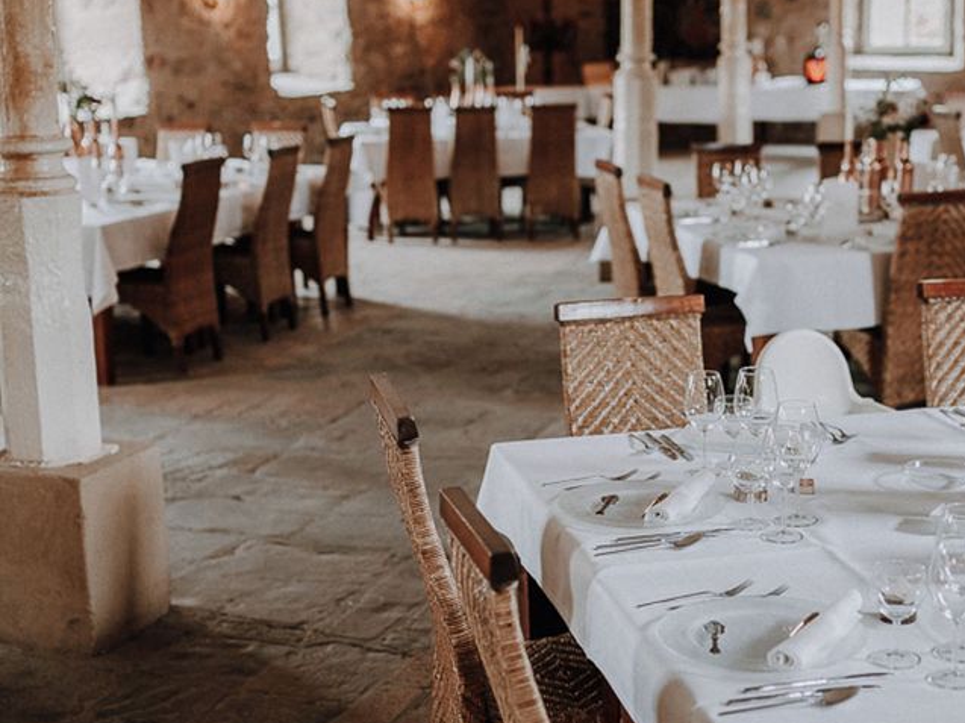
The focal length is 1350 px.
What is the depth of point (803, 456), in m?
2.520
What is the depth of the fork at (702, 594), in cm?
211.7
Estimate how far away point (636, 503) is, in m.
2.492
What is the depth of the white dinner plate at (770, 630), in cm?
197.2
